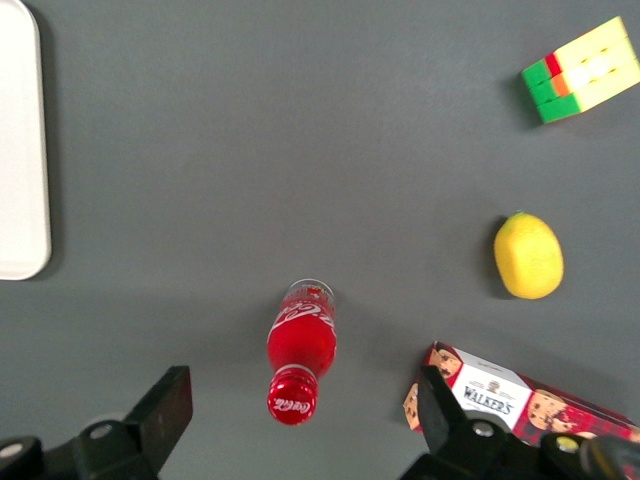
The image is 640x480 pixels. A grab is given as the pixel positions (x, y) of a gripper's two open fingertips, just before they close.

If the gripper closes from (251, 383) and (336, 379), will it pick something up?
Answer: Yes

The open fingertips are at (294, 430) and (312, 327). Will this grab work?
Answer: Yes

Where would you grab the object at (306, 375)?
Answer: [[254, 374], [331, 382]]

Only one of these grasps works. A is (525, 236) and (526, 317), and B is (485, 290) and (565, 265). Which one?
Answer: B

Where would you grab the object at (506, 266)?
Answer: [[477, 256], [559, 228]]

